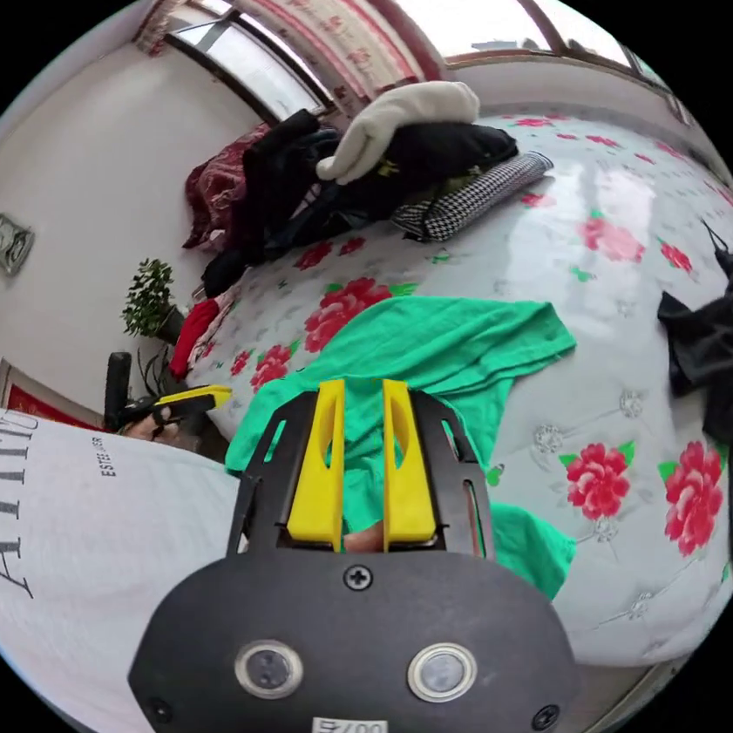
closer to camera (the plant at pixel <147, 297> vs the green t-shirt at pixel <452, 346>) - The green t-shirt.
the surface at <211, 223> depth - 1.302 metres.
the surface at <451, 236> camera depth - 0.466 metres.
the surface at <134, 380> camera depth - 1.164 metres.
